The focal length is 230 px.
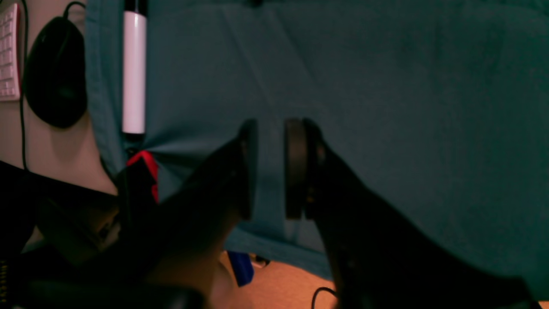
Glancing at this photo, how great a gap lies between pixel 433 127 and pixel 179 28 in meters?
0.199

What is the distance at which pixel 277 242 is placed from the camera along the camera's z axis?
0.588ft

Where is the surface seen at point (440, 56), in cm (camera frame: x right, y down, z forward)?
(9.1, -5.7, 13.0)

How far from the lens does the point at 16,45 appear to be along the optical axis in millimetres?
289

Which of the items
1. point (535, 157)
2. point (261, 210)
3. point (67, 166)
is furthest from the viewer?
point (67, 166)

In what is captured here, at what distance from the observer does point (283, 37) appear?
6.30 inches

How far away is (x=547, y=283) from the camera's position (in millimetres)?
124

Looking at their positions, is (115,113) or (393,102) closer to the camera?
(393,102)

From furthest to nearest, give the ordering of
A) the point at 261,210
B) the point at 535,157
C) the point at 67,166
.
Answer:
the point at 67,166, the point at 261,210, the point at 535,157

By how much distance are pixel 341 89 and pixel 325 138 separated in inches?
1.31

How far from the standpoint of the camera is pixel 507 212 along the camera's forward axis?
0.128 m

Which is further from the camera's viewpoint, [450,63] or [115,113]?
[115,113]

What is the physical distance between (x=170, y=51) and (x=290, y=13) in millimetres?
105

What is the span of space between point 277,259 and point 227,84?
14.0cm

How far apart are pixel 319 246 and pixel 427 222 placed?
71 mm

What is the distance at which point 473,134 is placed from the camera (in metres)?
0.129

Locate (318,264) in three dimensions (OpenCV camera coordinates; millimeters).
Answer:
(29, 78, 170)

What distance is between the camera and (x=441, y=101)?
5.22 inches

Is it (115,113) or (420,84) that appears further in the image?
(115,113)

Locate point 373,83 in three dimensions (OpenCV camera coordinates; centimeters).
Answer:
(5.9, -4.6, 14.4)

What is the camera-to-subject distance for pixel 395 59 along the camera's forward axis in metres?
0.138

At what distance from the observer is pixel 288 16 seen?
0.157 meters

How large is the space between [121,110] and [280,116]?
146 mm
